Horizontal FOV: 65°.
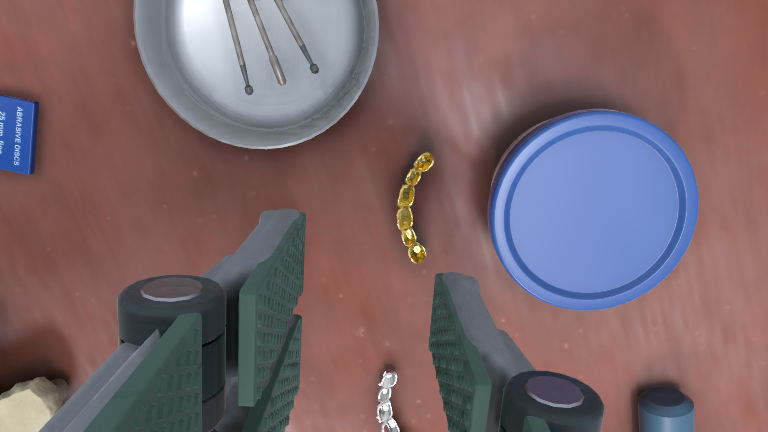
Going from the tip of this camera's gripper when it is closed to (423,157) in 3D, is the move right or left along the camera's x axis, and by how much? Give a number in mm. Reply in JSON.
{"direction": "right", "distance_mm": 22}

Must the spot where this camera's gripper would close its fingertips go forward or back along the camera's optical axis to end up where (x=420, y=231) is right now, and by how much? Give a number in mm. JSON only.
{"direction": "forward", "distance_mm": 92}

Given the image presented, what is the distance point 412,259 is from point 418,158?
0.043 metres

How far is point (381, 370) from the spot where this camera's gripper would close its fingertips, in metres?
0.116

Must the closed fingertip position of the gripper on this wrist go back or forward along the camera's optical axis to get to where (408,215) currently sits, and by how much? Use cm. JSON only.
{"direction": "forward", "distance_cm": 8.9}

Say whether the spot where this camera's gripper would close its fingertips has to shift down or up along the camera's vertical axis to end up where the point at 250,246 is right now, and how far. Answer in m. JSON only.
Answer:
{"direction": "up", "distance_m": 0.027}

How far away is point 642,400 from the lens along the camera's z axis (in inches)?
10.81

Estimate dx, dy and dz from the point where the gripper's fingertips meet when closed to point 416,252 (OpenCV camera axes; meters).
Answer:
(0.019, -0.019, 0.094)

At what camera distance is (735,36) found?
242mm

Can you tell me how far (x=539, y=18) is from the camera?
240 mm

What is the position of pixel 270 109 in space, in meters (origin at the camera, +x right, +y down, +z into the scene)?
(-0.046, -0.043, 0.249)

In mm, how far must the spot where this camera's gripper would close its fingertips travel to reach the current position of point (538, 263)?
88

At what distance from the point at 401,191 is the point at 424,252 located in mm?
30

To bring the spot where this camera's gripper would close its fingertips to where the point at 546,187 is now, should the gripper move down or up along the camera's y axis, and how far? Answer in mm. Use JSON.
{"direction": "up", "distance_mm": 45}

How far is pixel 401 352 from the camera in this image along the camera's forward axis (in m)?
0.280

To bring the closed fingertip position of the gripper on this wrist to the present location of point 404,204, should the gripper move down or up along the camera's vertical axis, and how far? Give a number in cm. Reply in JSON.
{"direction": "up", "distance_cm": 4.0}

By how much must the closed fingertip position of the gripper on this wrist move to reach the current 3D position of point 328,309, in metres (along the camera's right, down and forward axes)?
(-0.020, 0.007, 0.102)

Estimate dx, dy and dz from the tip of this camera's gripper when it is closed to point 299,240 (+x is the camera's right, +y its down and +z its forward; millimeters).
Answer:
(-20, -28, 5)

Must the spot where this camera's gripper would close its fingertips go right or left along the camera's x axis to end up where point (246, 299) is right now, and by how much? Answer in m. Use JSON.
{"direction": "left", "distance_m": 0.022}
